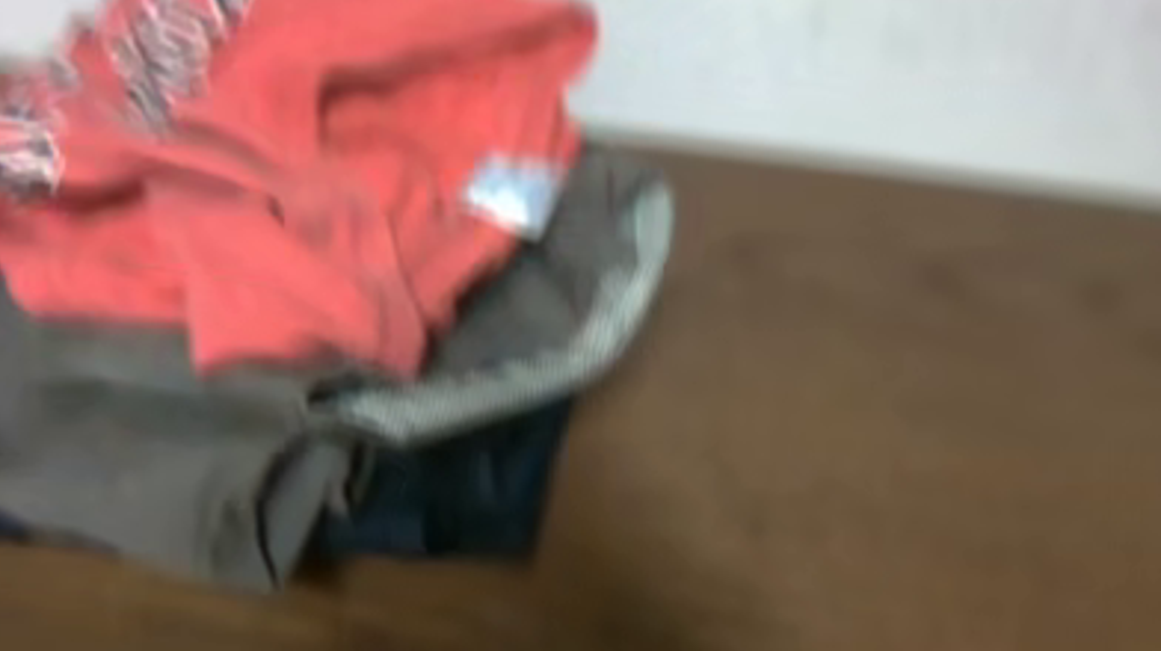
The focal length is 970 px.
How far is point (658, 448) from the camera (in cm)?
43.5
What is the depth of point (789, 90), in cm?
56.6
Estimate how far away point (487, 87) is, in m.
0.393
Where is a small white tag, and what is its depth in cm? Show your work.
Position in the image: (516, 184)
Opposite edges: (475, 170), (551, 209)
Size in the image = √((551 − 475)² + (209 − 170)²) = 85 px
True size ≈ 3.4 cm
Distance = focal length × true size ÷ size in the image = 970 × 3.4 ÷ 85 = 38.8 cm
